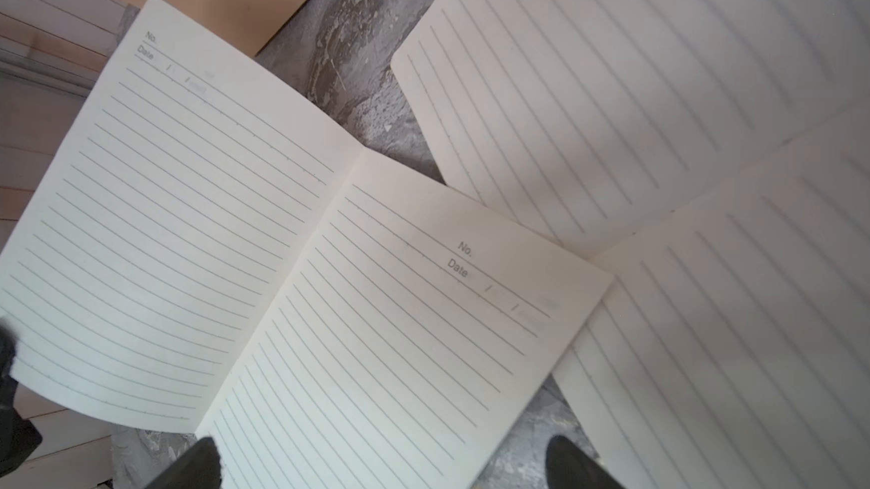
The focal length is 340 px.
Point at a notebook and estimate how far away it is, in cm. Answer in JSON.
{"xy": [287, 255], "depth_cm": 21.9}
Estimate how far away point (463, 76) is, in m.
0.162
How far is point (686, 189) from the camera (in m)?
0.111
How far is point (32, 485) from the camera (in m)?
0.544
